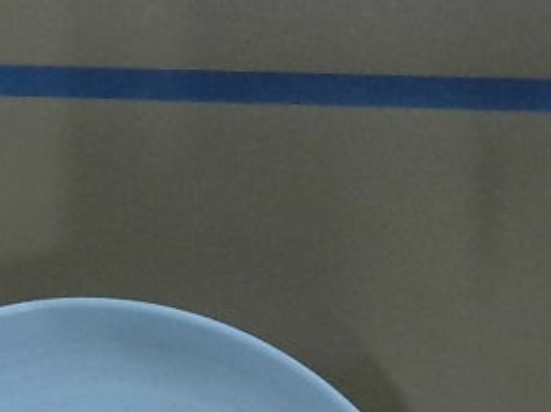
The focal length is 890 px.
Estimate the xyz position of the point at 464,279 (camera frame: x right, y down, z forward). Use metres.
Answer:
(0.061, 0.023, 0.285)

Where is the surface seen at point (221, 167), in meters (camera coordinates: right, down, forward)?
(-0.017, -0.012, 0.292)

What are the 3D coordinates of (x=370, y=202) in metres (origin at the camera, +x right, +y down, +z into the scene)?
(0.030, -0.001, 0.288)

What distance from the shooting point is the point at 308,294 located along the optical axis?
0.945 feet

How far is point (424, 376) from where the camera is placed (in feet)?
0.932

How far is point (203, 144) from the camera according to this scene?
293mm

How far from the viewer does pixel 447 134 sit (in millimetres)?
288

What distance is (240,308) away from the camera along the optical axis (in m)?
0.289

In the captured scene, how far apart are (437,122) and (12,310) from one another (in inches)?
5.67

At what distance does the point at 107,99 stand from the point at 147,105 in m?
0.013

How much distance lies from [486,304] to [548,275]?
21 mm

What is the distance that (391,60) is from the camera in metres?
0.290

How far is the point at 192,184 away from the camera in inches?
11.51

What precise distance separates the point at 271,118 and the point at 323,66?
23 millimetres

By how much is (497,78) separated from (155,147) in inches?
4.38

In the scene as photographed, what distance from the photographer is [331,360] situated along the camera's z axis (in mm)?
287

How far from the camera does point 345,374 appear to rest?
0.938ft

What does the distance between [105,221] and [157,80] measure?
0.049m
